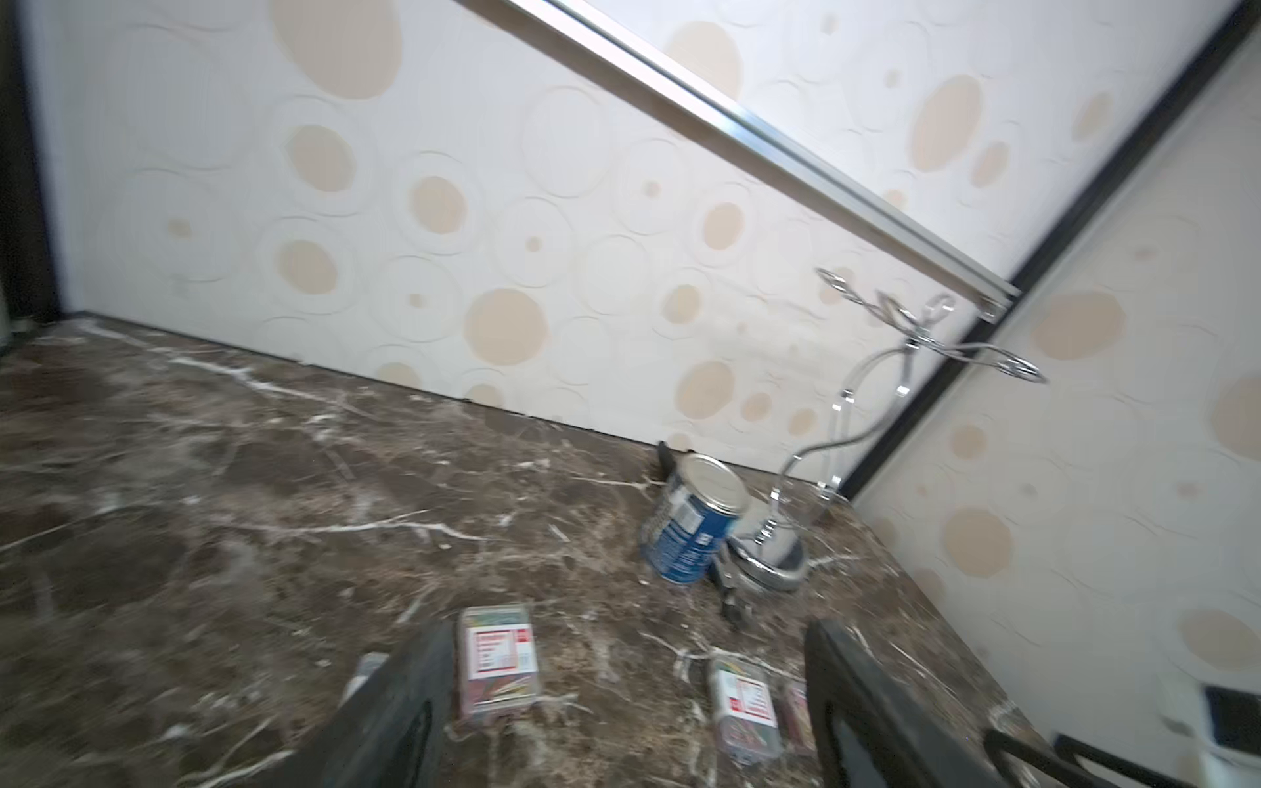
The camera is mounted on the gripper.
The real-world width of the tin can at (703, 504) is close to 3.0 inches.
At its longest, the tin can at (703, 504) measures roughly 5.1 inches.
